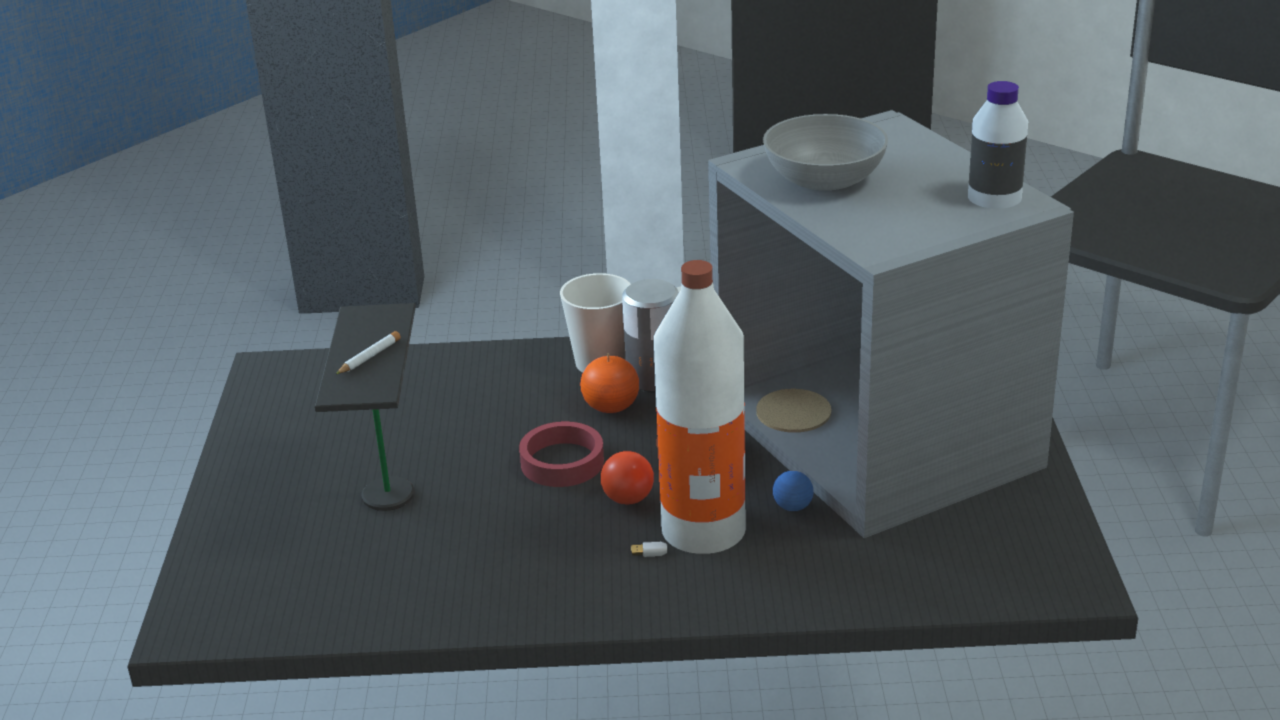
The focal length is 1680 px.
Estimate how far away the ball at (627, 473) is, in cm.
177.7
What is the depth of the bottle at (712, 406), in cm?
166.0
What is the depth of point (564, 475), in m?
1.831
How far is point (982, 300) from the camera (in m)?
1.664
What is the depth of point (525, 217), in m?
3.958
